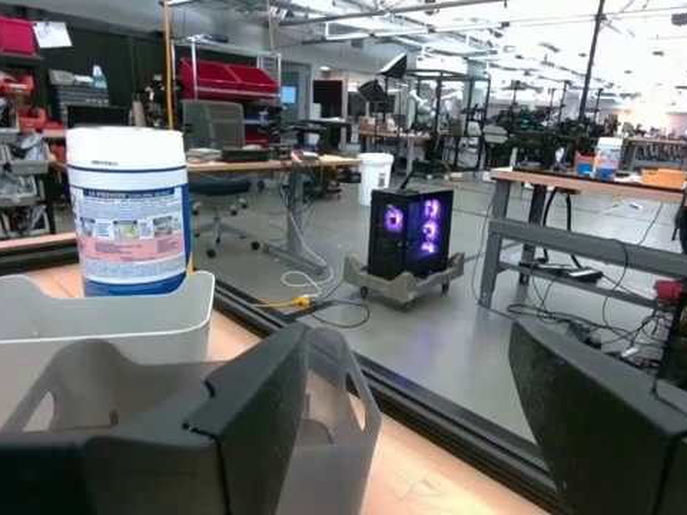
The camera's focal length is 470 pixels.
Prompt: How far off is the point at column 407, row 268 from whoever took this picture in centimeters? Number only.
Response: 284

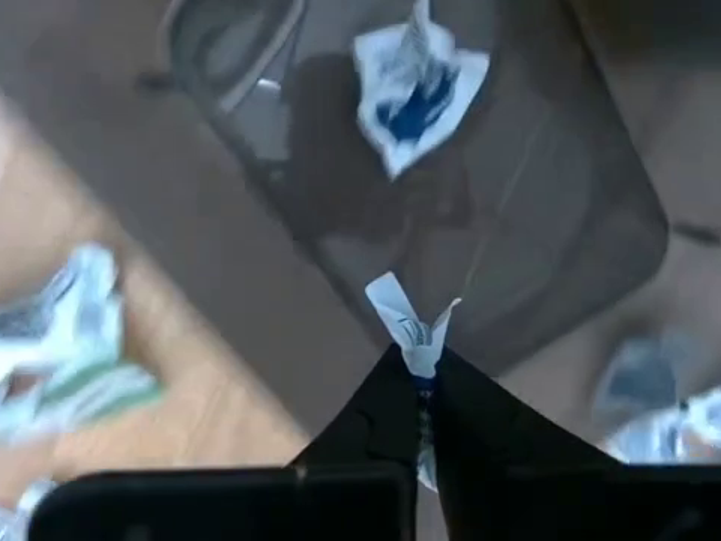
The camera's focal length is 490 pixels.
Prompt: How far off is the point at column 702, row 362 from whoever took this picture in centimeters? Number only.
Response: 21

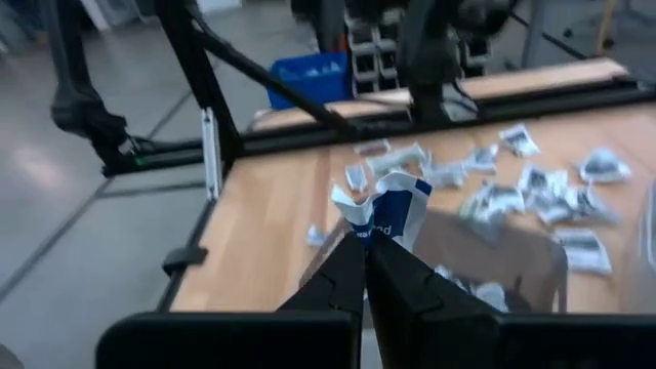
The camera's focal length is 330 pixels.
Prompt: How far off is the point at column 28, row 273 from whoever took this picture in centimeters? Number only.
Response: 173

